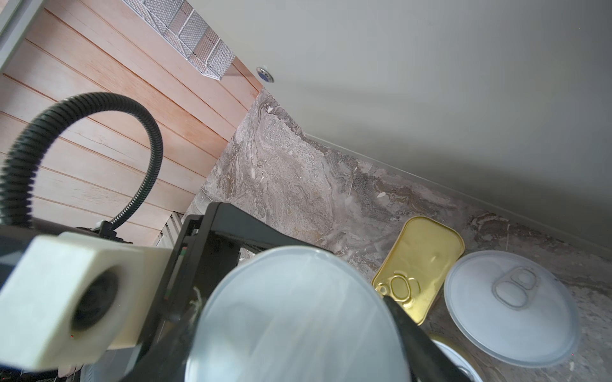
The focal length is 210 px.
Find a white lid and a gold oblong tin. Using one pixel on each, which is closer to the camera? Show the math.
White lid: pixel (513, 309), depth ~ 16.2 cm
Gold oblong tin: pixel (428, 248), depth ~ 21.7 cm
Comparison: 16.2 < 21.7
Answer: white lid
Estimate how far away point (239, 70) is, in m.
0.656
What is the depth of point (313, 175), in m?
0.405
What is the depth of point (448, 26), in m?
0.101
